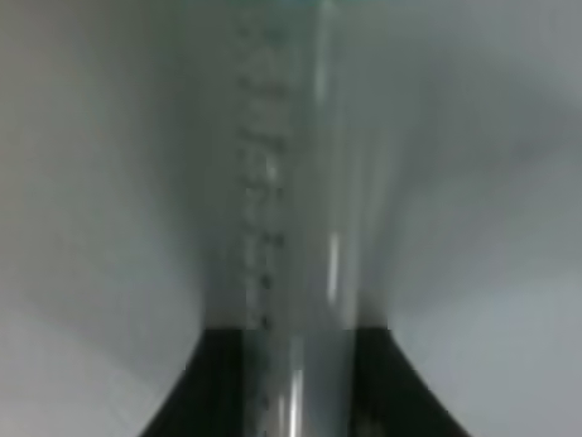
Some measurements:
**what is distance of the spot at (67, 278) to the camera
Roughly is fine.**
12 centimetres

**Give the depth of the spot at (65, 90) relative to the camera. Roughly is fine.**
11 centimetres

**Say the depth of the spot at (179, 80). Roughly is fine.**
11 centimetres

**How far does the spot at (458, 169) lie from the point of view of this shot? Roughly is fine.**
11 centimetres

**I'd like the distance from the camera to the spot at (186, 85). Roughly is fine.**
11 centimetres

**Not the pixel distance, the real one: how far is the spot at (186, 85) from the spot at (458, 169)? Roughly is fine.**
4 centimetres

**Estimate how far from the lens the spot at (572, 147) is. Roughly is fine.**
11 centimetres

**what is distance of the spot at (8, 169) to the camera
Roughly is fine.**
11 centimetres

